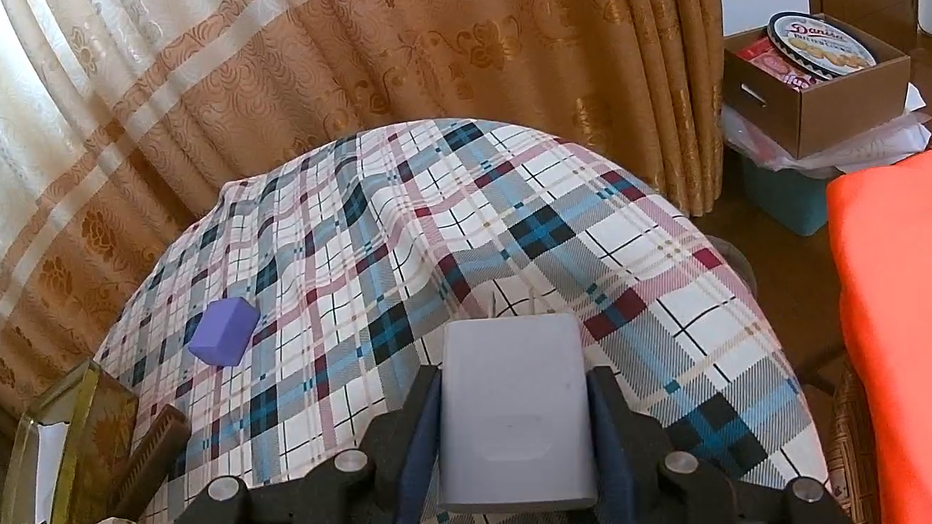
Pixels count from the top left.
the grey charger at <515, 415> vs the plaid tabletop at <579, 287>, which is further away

The more distant is the plaid tabletop.

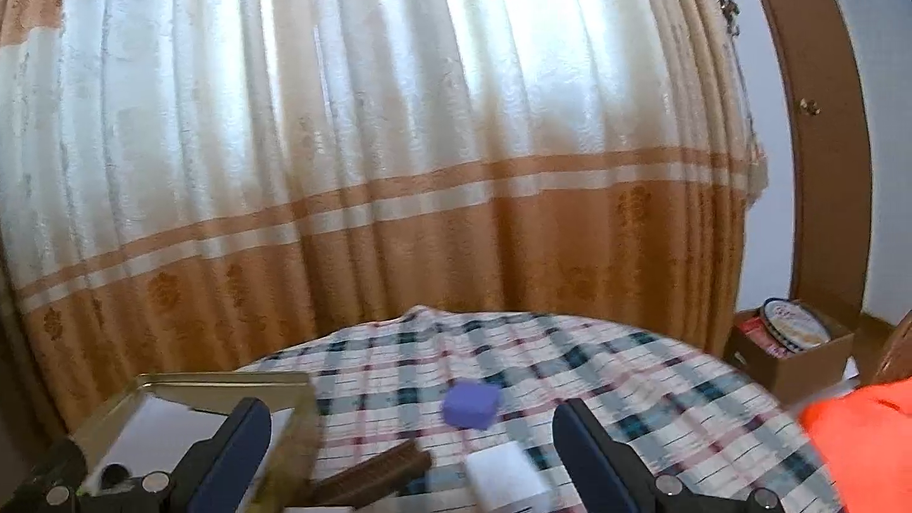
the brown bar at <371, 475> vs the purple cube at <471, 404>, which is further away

The more distant is the purple cube.

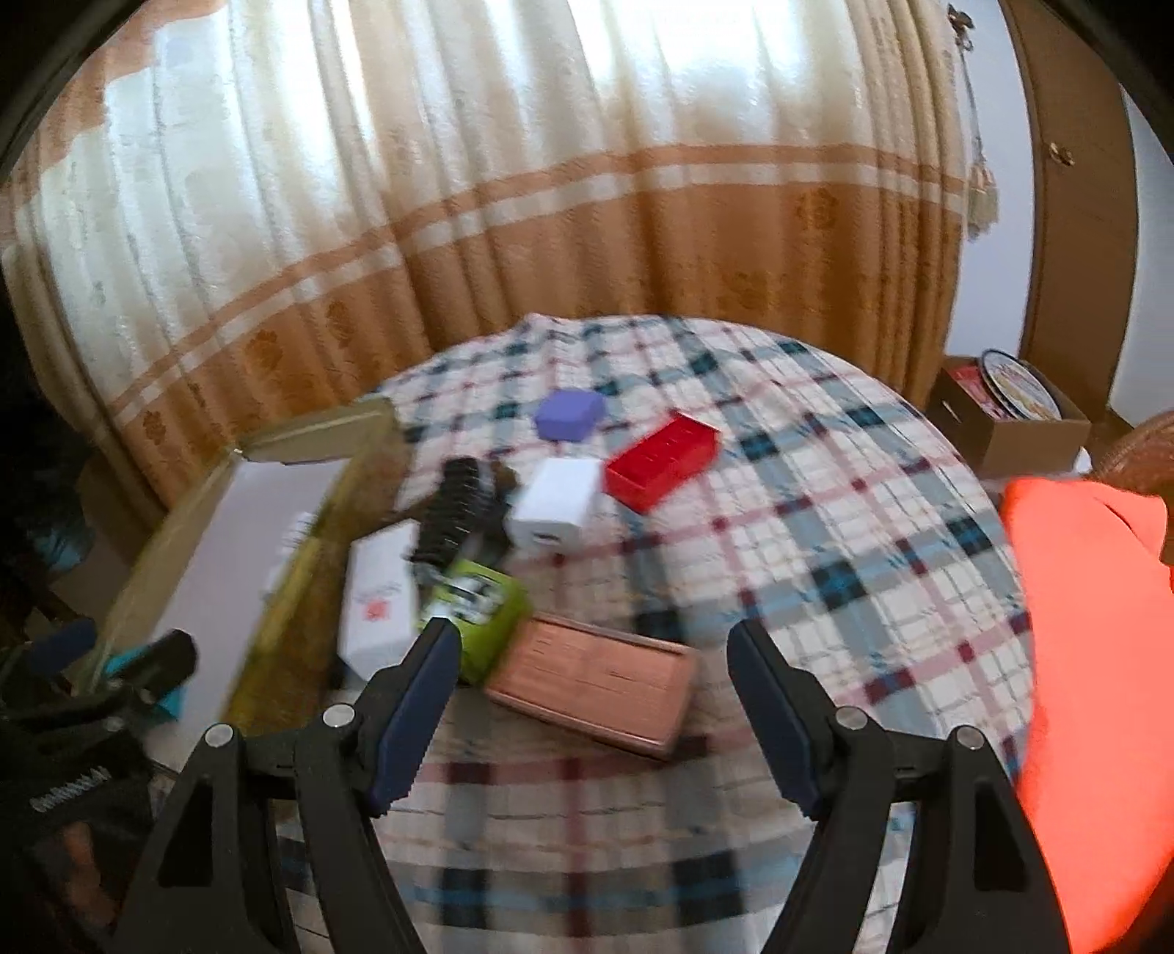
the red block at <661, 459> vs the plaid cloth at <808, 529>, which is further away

The more distant is the red block.

